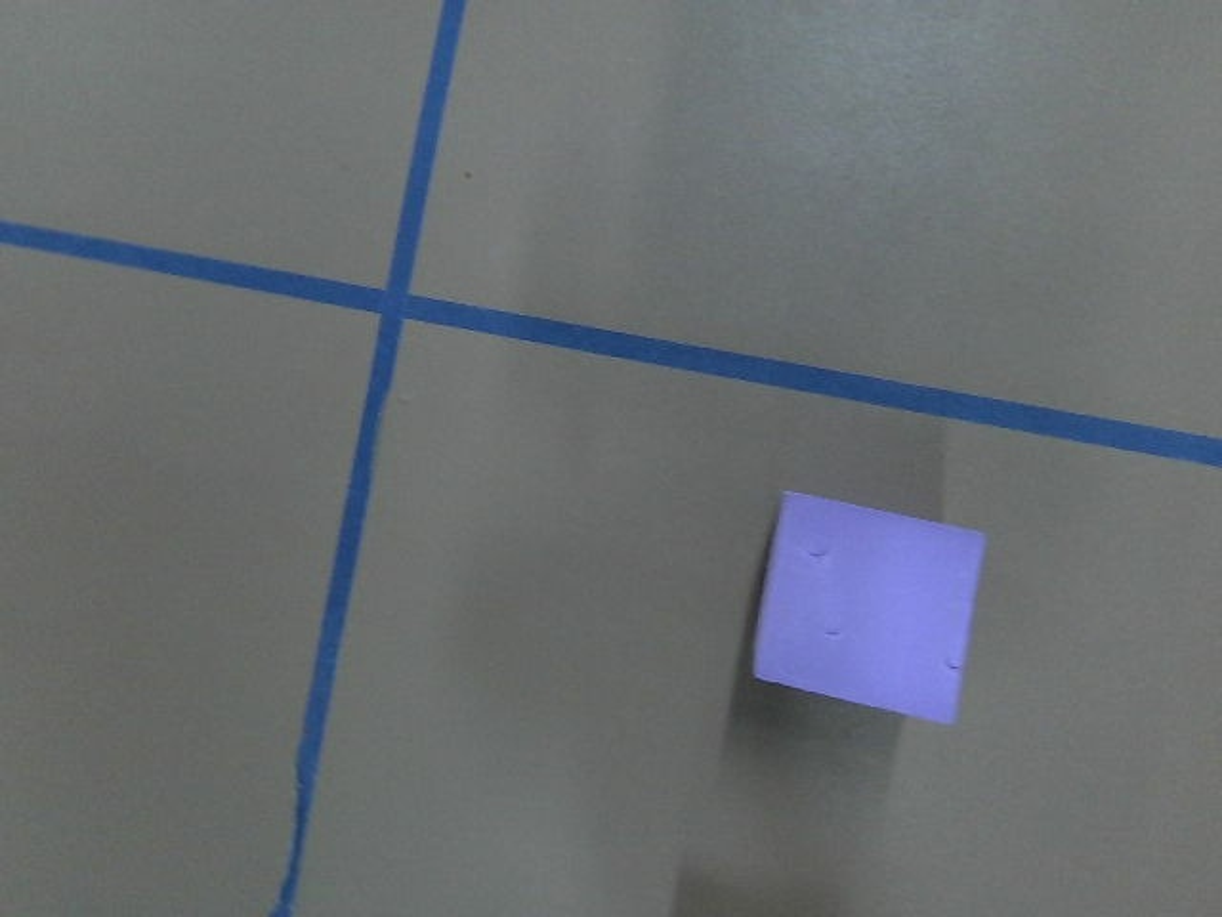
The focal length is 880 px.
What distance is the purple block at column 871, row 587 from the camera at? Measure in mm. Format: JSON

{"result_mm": 278}

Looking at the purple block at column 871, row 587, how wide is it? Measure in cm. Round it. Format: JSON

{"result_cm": 6}

